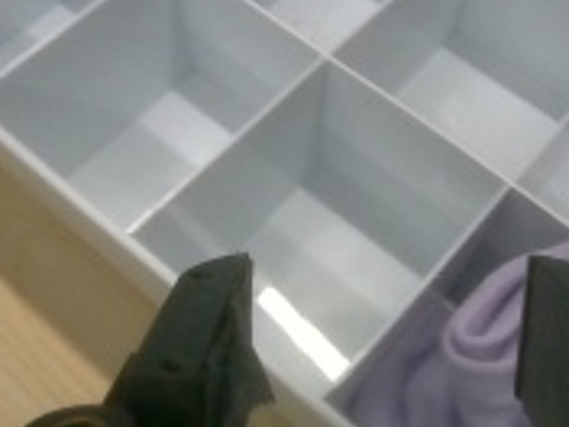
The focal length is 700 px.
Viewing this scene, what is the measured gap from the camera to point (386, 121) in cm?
20.0

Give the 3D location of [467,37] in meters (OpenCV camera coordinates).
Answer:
(0.070, -0.067, 0.270)

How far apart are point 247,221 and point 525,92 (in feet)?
0.381

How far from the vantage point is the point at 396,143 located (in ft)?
0.670

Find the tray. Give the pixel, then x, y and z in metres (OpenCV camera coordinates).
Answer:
(172, 118), at (-0.040, -0.034, 0.257)

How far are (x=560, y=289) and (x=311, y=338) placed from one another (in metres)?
0.137

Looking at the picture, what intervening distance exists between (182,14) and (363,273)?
0.105 m

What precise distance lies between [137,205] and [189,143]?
0.029 m

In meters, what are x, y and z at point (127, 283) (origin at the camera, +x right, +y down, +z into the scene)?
(-0.051, 0.023, 0.230)

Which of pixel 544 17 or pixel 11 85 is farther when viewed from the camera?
pixel 544 17

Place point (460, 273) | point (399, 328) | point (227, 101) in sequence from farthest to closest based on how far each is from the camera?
point (227, 101) > point (460, 273) > point (399, 328)

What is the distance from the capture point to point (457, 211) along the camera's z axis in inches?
8.07

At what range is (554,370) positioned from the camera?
0.283 feet

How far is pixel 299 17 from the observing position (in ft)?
0.907

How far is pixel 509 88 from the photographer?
0.260 metres

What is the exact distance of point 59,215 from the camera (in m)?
0.234

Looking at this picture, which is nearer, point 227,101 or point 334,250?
point 334,250

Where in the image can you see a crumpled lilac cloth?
[512, 373]

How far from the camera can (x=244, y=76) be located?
0.241 meters
